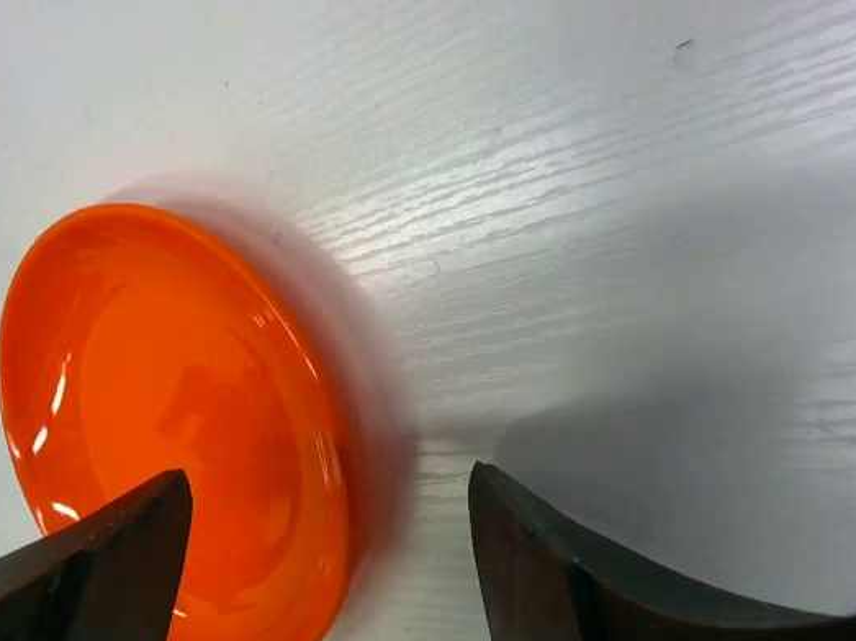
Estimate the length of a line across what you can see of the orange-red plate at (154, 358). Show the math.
True size ≈ 14.5 cm
Edge pixels: (21, 265), (339, 604)
Size in pixels = √((339 - 21)² + (604 - 265)²) = 465 px
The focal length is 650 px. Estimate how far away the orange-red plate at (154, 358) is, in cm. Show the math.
Depth = focal length × true size / size in pixels = 650 × 14.5 / 465 = 20.3 cm
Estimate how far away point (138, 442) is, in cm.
22.0
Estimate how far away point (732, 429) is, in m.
0.12
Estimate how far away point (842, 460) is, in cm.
11.7
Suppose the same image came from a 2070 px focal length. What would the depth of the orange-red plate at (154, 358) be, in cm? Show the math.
Depth = focal length × true size / size in pixels = 2070 × 14.5 / 465 = 64.5 cm
